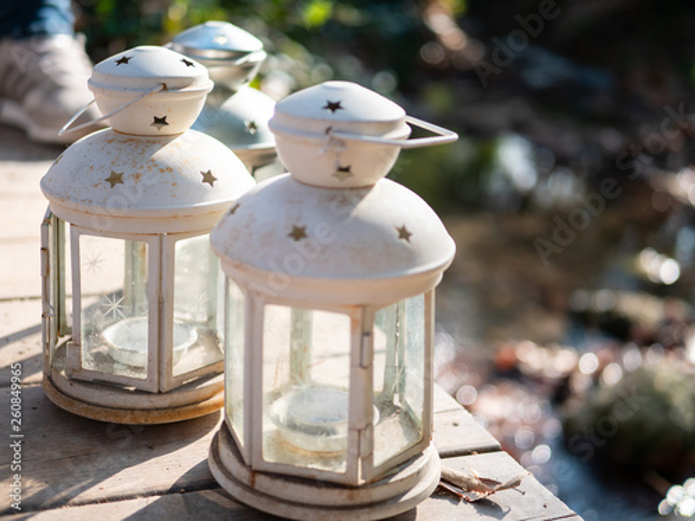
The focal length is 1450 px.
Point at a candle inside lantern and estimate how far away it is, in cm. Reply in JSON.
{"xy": [314, 418], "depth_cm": 77.7}
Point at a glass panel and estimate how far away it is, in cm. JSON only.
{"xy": [306, 388], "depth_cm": 80.8}
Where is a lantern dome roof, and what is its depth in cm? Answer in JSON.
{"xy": [334, 243], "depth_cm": 71.2}
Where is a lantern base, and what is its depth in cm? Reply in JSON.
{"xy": [134, 400], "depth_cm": 82.5}
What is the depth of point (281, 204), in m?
0.730
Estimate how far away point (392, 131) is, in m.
0.731
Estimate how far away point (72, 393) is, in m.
0.839
